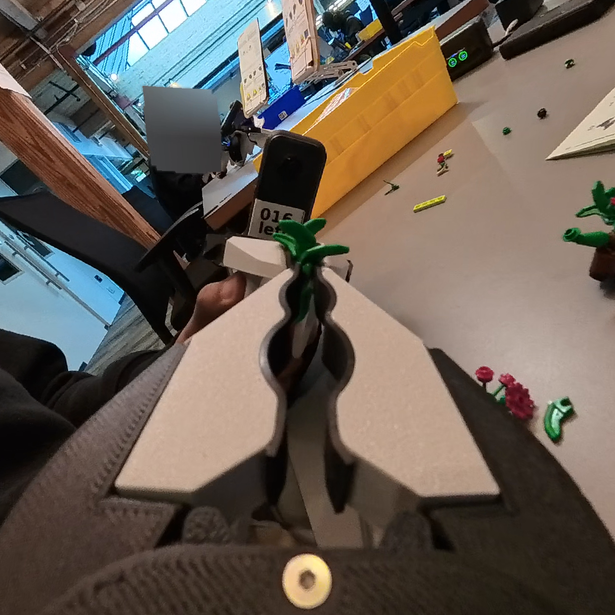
**Question:** How far does the point at (155, 498) lie from the point of view of this shot?
**Answer:** approximately 6cm

**Question:** How far does the point at (281, 117) lie from the point of view of this shot?
**Answer:** approximately 206cm

**Question:** How far does the point at (329, 17) lie from the point of view of this shot?
**Answer:** approximately 435cm

**Question:** How far does the point at (3, 464) lie from the point of view of this shot?
**Answer:** approximately 24cm

**Question:** How far does the point at (285, 2) lie from the point of view of this shot?
**Answer:** approximately 140cm

**Question:** How far does the point at (226, 215) lie from the point of view of this shot?
**Answer:** approximately 84cm

**Question:** Determine the distance from the point at (553, 81) to the point at (285, 2).
**Answer:** approximately 134cm

